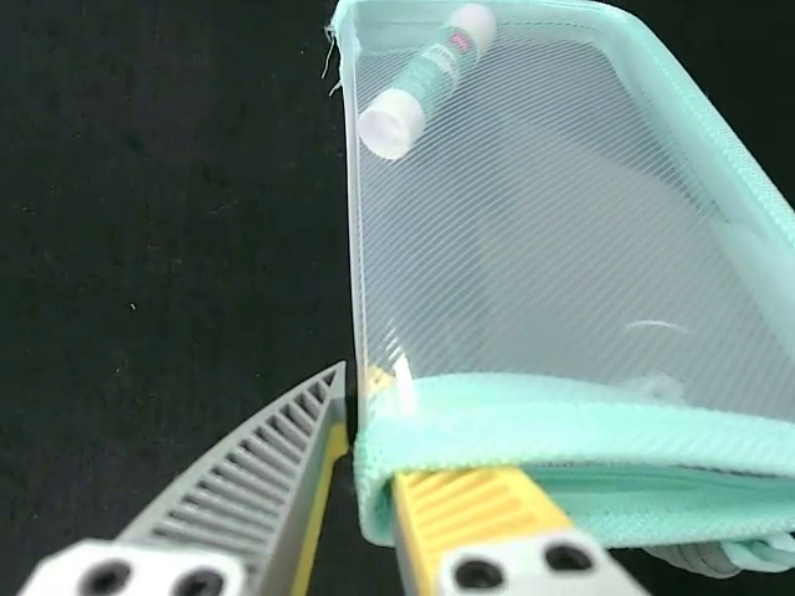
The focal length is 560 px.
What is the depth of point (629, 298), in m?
0.172
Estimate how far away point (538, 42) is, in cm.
21.1
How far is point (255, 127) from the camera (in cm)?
23.8
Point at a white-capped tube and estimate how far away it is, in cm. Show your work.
Location: (422, 77)
Opposite edges: (410, 62), (449, 96)
Size in the image = √((449 - 410)² + (96 - 62)²) = 52 px
Real size ≈ 1.8 cm
Depth = focal length · real size / size in the image = 560 · 1.8 / 52 = 19.4 cm
